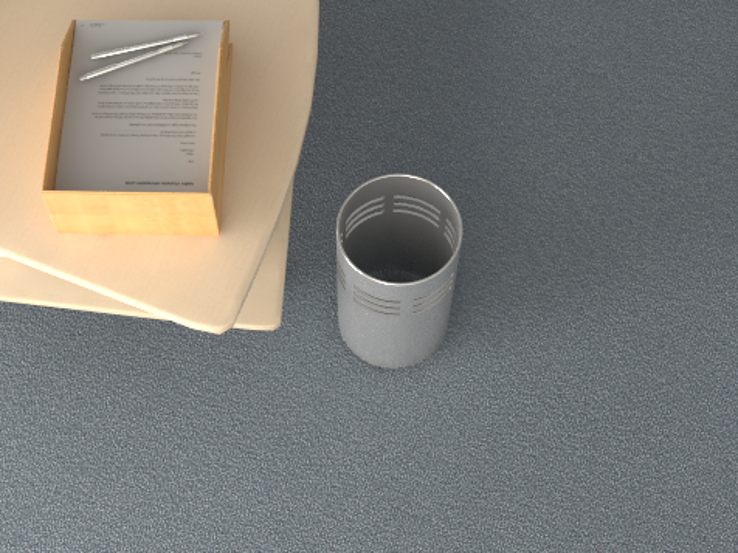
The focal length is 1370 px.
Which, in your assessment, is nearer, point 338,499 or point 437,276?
point 437,276

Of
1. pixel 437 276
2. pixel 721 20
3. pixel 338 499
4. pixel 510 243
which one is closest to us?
pixel 437 276

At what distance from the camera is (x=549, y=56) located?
2.87m

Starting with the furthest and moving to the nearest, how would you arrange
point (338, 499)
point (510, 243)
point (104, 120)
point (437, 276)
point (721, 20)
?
point (721, 20) → point (510, 243) → point (338, 499) → point (437, 276) → point (104, 120)

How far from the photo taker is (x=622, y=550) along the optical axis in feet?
7.98

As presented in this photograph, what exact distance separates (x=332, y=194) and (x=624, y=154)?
1.91 feet

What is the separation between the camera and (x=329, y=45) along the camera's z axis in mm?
2877

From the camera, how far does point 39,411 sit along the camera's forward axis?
252 centimetres

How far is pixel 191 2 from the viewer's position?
2031 mm

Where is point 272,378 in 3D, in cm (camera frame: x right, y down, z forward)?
(-18, 19, 256)

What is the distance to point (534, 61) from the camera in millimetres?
2864

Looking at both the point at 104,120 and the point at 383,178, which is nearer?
the point at 104,120

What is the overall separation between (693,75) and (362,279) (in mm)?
980

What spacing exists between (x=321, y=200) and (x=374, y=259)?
0.65 feet

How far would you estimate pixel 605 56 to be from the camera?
2870 mm

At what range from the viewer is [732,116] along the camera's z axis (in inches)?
111

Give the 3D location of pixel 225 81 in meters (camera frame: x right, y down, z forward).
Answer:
(-0.20, -0.27, 1.90)

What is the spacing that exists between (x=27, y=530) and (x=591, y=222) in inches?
47.8

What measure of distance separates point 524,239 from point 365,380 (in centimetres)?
43

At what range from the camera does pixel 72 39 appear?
6.26 feet

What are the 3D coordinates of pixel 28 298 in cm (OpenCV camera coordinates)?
(-58, 4, 232)

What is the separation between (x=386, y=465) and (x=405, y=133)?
696 mm
